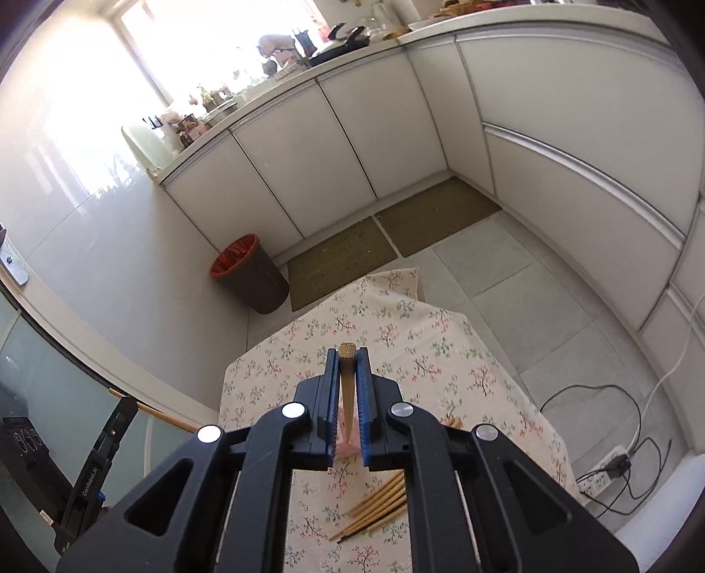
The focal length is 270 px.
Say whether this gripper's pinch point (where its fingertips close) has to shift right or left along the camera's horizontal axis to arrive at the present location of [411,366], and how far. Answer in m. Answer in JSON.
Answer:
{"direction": "right", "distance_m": 0.117}

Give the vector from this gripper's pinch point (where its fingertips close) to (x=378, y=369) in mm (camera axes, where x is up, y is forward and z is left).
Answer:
(-114, 378, -58)

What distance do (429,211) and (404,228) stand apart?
15.4 centimetres

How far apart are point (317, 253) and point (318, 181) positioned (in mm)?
364

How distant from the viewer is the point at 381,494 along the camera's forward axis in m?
0.343

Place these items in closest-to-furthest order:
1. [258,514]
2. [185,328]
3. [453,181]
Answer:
[258,514]
[185,328]
[453,181]

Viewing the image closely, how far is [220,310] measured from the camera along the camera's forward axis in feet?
3.527

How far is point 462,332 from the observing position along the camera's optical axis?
483 millimetres

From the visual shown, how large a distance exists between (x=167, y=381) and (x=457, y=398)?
75.0 cm

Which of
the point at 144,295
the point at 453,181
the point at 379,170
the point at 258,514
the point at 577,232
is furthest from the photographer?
the point at 453,181

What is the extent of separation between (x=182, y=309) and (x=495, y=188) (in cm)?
125.2

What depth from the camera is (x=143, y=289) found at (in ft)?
2.263

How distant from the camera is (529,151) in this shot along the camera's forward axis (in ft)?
1.857

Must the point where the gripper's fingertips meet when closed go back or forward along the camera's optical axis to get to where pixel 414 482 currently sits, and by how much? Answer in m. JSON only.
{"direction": "back", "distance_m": 0.076}

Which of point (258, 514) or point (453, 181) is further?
point (453, 181)

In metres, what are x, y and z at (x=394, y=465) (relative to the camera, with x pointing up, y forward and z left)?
(-0.048, 0.064, -0.013)

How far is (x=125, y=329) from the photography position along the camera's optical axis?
0.560 meters

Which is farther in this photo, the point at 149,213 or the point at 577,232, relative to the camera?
the point at 149,213

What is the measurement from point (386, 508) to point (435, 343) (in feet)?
1.017

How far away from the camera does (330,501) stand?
36.5cm

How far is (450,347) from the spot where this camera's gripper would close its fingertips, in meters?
0.390

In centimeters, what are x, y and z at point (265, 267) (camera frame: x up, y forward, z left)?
(10.0, 110.4, 34.8)

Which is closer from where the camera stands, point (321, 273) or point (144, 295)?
point (144, 295)

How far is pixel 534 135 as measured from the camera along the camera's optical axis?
505mm

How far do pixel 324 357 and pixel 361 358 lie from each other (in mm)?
484

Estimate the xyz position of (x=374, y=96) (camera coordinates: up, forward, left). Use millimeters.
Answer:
(808, 915, -109)

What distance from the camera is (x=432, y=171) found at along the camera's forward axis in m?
1.208
